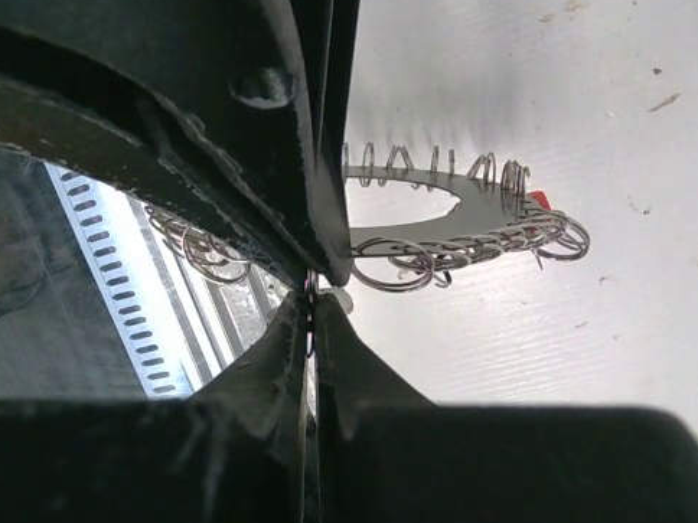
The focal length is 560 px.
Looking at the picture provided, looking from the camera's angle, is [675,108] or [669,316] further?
[669,316]

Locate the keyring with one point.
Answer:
(431, 212)

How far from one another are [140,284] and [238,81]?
0.34 metres

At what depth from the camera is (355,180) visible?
32.4 centimetres

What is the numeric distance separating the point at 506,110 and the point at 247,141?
25.3 centimetres

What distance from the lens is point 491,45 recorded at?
29.0 centimetres

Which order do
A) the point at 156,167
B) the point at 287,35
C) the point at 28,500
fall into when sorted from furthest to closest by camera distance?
the point at 156,167, the point at 287,35, the point at 28,500

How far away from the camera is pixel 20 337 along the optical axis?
16.03 inches

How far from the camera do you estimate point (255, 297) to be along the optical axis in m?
0.36

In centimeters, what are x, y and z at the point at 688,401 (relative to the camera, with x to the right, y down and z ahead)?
(19.6, 8.1, 33.6)

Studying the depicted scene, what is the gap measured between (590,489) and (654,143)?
30.7 centimetres

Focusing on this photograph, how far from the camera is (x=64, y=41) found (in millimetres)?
49

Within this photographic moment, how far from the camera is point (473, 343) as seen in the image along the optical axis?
34.7 cm

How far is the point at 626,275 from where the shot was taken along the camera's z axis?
1.045ft

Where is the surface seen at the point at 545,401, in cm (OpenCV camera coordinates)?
(11.9, 8.5, 35.1)

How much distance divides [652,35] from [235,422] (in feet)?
1.02

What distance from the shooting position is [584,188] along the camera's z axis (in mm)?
307

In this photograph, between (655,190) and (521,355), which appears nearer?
(655,190)
